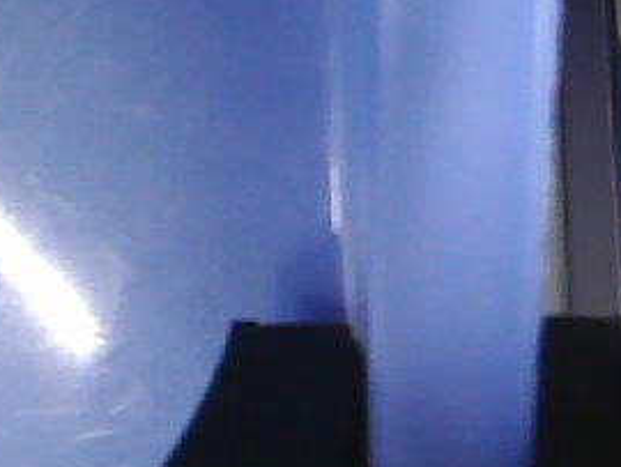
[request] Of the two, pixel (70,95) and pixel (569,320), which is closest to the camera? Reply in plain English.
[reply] That's pixel (569,320).
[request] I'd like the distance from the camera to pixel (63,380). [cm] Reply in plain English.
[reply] It's roughly 18.1 centimetres from the lens.
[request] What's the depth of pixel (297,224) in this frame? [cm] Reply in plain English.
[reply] Maybe 18.2 centimetres.
